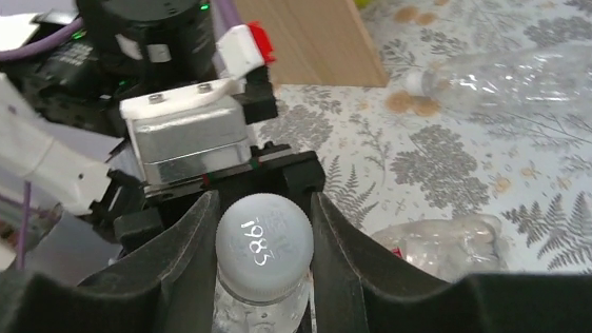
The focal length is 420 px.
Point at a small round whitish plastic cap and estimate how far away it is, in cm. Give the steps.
Position in the image: (264, 232)
Endpoints: (264, 194), (264, 301)
Apparent size = 301 - 194 = 107 px
True size ≈ 3.5 cm
Depth = focal length × true size / apparent size = 420 × 3.5 / 107 = 13.7 cm
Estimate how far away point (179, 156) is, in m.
0.154
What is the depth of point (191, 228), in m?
0.105
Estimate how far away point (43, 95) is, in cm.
27.3
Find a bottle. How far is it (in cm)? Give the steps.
Position in the image: (559, 80)
Endpoints: (507, 53), (507, 111)
Apparent size = 111 - 53 = 58 px
True size ≈ 6.3 cm
Depth = focal length × true size / apparent size = 420 × 6.3 / 58 = 45.6 cm
